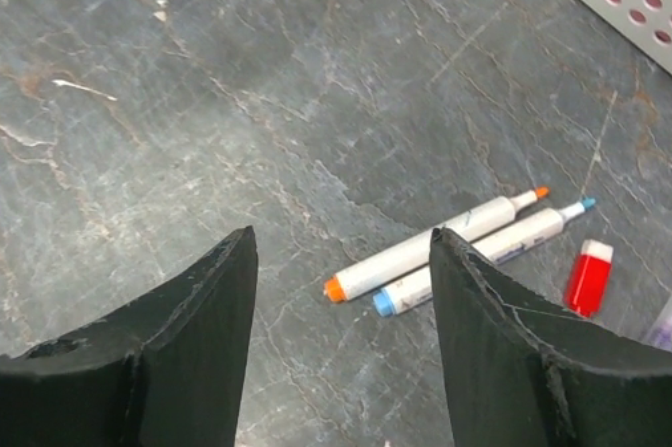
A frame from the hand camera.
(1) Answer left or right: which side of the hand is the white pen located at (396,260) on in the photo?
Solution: right
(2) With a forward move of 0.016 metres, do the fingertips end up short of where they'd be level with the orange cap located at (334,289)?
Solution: Yep
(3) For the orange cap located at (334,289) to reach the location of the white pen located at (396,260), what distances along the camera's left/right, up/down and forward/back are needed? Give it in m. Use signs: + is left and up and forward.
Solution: -0.028, 0.012, 0.005
